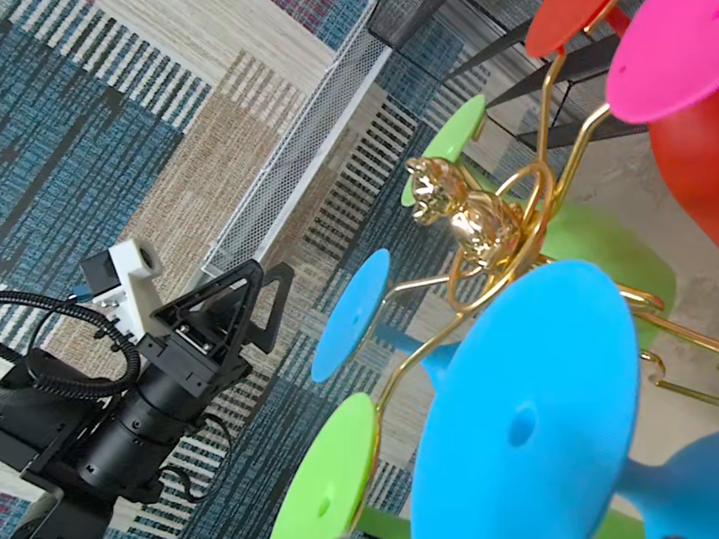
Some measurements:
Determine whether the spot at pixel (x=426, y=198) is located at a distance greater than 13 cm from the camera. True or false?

true

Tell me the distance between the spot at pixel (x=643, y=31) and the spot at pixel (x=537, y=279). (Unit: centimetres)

9.5 cm

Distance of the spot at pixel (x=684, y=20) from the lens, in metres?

0.147 m

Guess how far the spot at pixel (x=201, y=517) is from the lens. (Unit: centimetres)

86.1 cm

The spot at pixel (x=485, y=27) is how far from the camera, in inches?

32.9 in

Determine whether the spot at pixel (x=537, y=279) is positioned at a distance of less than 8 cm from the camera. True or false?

false

